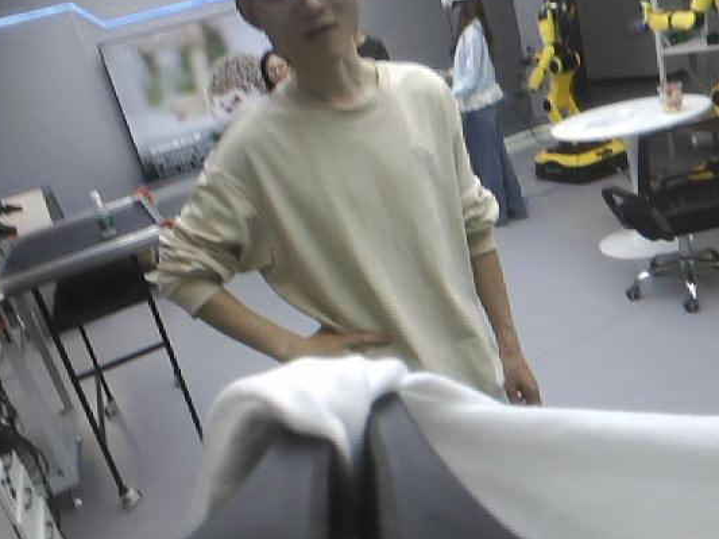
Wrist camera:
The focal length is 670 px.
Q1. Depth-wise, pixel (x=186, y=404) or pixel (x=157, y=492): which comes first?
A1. Pixel (x=157, y=492).

